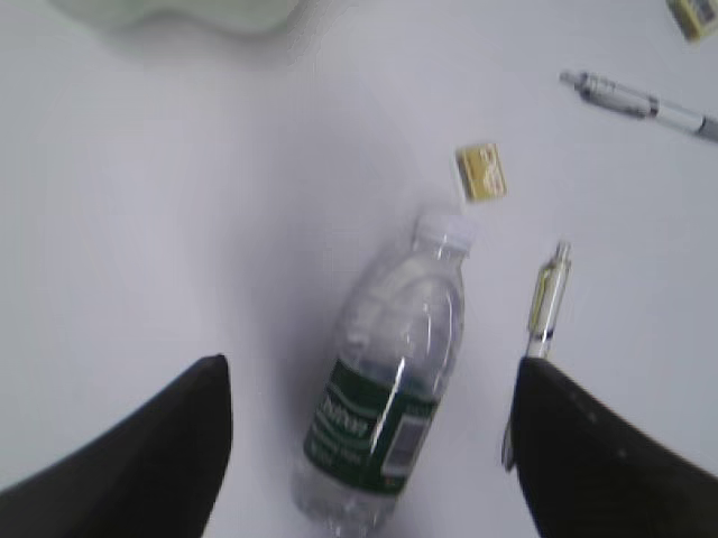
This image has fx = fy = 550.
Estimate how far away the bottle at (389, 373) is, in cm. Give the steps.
Real size ≈ 5.9 cm
Opposite edges: (336, 358), (444, 390)
Apparent size = √((444 - 336)² + (390 - 358)²) = 113 px
Distance = focal length × real size / apparent size = 550 × 5.9 / 113 = 28.7 cm
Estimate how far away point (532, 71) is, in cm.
32.5
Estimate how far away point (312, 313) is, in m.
0.315
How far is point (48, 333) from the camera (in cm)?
29.3
